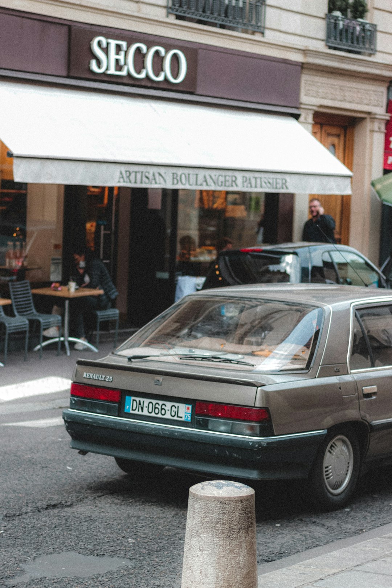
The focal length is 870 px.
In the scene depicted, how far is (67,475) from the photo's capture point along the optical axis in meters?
6.66

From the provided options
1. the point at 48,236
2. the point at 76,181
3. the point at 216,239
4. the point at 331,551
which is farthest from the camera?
the point at 216,239

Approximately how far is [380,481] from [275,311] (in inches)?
68.5

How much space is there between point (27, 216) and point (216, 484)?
9674 millimetres

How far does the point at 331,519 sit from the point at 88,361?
6.36 ft

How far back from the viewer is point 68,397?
9.89 meters

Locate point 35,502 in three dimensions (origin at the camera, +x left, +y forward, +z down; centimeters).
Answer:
(109, 593, 141)

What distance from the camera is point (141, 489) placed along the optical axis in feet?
20.7

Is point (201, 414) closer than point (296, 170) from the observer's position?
Yes

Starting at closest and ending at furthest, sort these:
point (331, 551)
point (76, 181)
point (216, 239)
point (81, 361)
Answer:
point (331, 551) < point (81, 361) < point (76, 181) < point (216, 239)

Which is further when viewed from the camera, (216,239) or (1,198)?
(216,239)

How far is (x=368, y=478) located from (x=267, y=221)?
34.7 ft

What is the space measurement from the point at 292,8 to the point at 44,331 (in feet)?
26.2

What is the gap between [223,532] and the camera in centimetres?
374

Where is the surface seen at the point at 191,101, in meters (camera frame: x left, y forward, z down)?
(0.07, 14.66, -3.23)

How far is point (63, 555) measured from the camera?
16.1 feet

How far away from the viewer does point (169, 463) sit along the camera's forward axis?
18.3ft

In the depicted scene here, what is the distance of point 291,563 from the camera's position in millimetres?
4801

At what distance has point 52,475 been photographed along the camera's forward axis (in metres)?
6.63

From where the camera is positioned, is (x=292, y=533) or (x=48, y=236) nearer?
(x=292, y=533)

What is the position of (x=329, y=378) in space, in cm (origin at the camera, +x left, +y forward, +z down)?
(-87, 569, 55)

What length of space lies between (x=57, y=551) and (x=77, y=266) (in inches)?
329

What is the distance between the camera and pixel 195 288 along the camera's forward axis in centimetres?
1454
